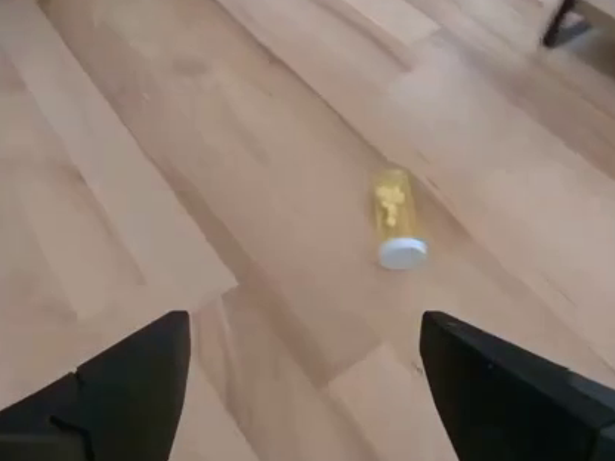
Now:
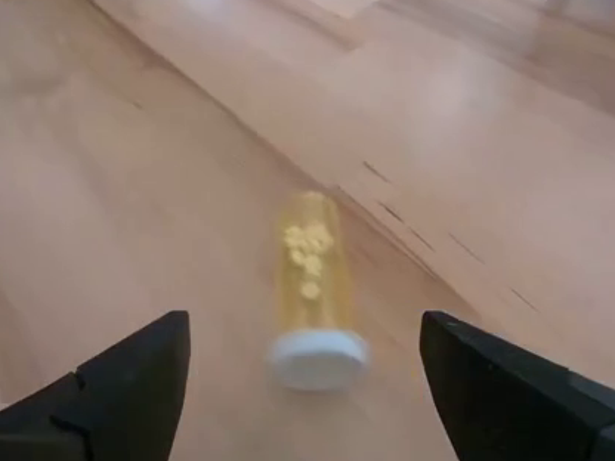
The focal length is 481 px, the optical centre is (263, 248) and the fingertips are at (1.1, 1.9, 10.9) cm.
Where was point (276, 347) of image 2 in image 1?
[378, 248]
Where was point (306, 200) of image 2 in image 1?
[392, 174]
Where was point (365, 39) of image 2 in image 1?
[418, 64]
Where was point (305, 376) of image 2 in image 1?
[393, 261]
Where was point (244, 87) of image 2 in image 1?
[340, 91]
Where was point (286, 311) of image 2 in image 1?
[380, 231]
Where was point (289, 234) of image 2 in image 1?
[380, 190]
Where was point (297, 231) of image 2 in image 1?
[385, 189]
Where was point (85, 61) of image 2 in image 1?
[222, 52]
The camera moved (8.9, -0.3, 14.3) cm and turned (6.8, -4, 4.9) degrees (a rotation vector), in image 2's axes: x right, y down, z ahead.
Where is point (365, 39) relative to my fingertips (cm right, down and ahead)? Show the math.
Match in image 1: (418, 64)
Lens distortion: small
Without the rotation = (418, 64) rotated by (-6.8, 4, -4.9) degrees = (435, 110)
Disparity in y = 110 − 39 = 71 px
Pixels from centre = 110 − 248 = -138 px
Depth = (focal length × move down − pixels from centre × move ahead) / disparity = (481 × (-0.3) − (-138) × 14.3) / 71 = (-144.3 − (-1973.4)) / 71 = 1829.1 / 71 = 25.8 cm
Right of the camera = (x − centre x) × depth / focal length = (365 − 263) × 25.8 / 481 = 5.5 cm
Down from the camera = (y − centre y) × depth / focal length = (39 − 248) × 25.8 / 481 = -11.2 cm
From the fingertips = (right, down, depth) − fingertips = (5.5, -11.2, 25.8) − (1.1, 1.9, 10.9) = (4.4, -13.1, 14.9) cm
Between the fingers? no
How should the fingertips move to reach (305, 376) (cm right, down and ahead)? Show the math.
Match in image 1: (393, 261)
Lens distortion: small
Without the rotation = (393, 261) rotated by (-6.8, 4, -4.9) degrees = (434, 306)
Disparity in x = 434 − 305 = 129 px
Pixels from centre = 434 − 263 = 171 px
Depth = (focal length × move right − pixels from centre × move ahead) / disparity = (481 × 8.9 − 171 × 14.3) / 129 = (4280.9 − 2445.3) / 129 = 1835.6 / 129 = 14.2 cm
Right of the camera = (x − centre x) × depth / focal length = (305 − 263) × 14.2 / 481 = 1.2 cm
Down from the camera = (y − centre y) × depth / focal length = (376 − 248) × 14.2 / 481 = 3.8 cm
From the fingertips = (right, down, depth) − fingertips = (1.2, 3.8, 14.2) − (1.1, 1.9, 10.9) = (0.1, 1.9, 3.3) cm
Between the fingers? no
